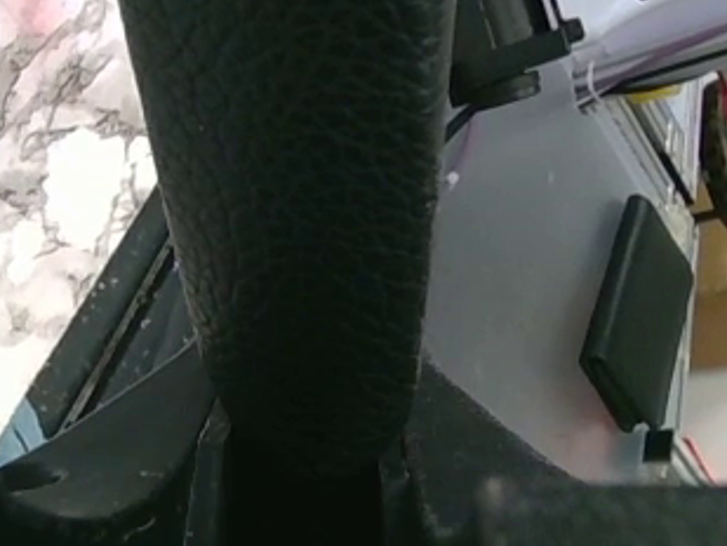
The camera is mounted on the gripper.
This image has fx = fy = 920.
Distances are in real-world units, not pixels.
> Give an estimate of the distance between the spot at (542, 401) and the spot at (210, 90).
66.7 cm
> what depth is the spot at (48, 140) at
39.4 cm
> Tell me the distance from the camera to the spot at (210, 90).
6.3 cm
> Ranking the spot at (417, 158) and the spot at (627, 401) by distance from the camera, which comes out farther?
The spot at (627, 401)
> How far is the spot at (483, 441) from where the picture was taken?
8.6 cm
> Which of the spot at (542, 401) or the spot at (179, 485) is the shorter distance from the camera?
The spot at (179, 485)
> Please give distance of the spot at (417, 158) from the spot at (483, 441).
3.1 cm
